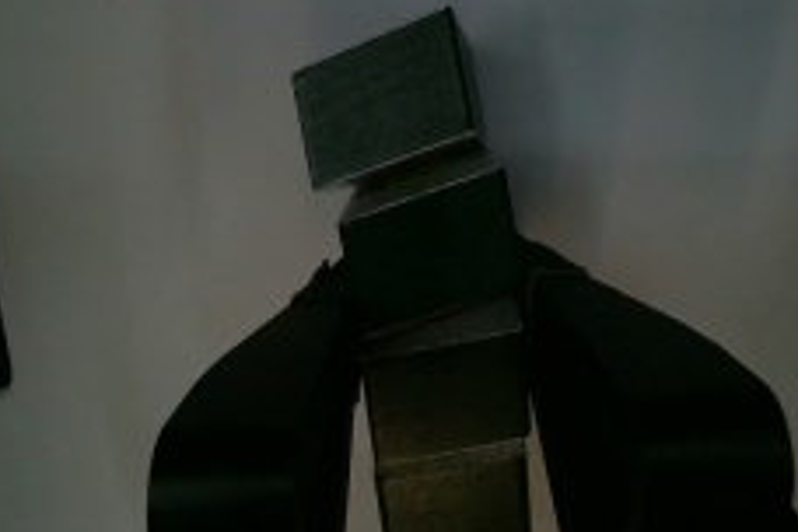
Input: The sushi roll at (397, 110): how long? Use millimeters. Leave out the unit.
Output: 35
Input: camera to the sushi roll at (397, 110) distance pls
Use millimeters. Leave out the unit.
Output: 111
